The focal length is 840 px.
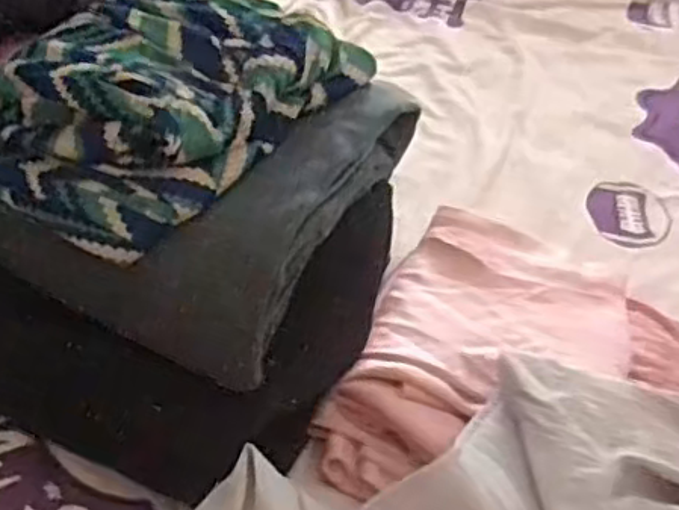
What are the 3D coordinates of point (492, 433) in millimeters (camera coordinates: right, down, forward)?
(91, 109, 533)

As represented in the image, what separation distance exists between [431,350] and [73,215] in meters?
0.262

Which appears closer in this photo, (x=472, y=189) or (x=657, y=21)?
(x=472, y=189)

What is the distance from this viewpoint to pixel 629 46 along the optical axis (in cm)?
115.6

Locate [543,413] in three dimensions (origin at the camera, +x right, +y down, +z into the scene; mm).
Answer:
(117, 93, 518)

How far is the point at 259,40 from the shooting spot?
0.551 m

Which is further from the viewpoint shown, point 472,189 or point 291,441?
point 472,189

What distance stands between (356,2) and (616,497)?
85.7 centimetres

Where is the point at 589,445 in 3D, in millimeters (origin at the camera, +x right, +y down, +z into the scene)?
(138, 108, 502)

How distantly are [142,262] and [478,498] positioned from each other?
229 millimetres

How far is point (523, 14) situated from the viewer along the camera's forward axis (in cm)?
122.9

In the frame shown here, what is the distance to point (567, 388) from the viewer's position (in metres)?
0.537

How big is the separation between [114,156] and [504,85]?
69.0cm

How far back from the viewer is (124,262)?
1.578 feet

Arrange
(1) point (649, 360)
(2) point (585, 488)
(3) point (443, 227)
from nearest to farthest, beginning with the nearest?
(2) point (585, 488) < (1) point (649, 360) < (3) point (443, 227)

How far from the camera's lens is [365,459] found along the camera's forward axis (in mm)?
549

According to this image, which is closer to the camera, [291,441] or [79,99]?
[79,99]

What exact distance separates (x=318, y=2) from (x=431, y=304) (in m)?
0.688

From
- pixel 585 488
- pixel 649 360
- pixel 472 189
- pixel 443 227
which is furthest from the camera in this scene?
pixel 472 189

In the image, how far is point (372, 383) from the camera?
557 mm

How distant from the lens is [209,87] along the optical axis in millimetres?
520

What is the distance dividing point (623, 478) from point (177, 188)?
299mm

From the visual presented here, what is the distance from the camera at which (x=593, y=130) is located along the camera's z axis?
0.999 meters
